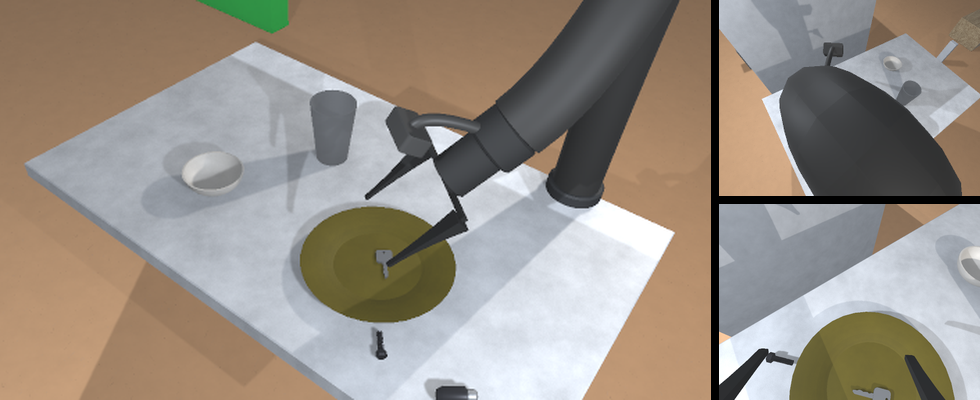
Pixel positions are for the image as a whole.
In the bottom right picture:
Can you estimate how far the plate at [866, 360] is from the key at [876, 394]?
0.046 m
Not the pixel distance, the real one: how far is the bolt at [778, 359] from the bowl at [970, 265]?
0.403 m
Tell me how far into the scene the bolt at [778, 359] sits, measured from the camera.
0.231 m
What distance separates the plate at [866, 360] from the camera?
0.243 m
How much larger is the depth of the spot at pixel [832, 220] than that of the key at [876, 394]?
0.419 m
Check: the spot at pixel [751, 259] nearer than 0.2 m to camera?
no
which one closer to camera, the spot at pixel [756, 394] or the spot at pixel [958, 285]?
the spot at pixel [756, 394]
